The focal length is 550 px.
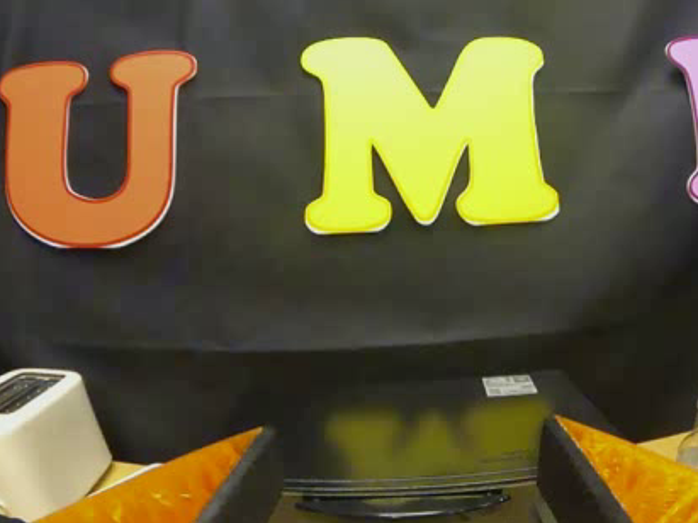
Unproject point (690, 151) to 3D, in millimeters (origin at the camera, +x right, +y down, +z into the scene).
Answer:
(483, -167, 645)

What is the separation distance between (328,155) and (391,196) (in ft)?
0.319

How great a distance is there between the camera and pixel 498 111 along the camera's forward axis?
25.68 inches

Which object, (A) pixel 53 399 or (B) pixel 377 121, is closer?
(A) pixel 53 399

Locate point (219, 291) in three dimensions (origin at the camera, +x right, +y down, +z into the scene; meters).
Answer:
(-0.163, 0.045, 0.672)

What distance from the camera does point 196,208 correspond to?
66.3 centimetres

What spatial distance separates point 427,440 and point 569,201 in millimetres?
440

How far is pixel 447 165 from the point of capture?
660mm

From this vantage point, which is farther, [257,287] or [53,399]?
[257,287]

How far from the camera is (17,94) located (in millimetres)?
624

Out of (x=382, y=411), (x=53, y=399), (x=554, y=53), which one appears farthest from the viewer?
(x=554, y=53)

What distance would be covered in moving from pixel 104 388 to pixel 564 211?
67.2cm

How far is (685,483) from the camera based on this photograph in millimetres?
96

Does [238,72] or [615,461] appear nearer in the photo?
[615,461]

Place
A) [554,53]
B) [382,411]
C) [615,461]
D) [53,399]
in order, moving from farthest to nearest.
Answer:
[554,53], [53,399], [382,411], [615,461]

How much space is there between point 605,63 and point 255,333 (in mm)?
625

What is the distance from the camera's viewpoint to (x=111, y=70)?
0.641m

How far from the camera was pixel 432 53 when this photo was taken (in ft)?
2.115

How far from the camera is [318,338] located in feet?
2.220

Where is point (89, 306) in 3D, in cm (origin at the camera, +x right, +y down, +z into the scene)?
(-34.7, 7.6, 66.5)

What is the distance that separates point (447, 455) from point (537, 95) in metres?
0.533

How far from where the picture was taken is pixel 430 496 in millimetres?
304

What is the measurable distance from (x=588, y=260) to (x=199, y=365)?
1.744 feet
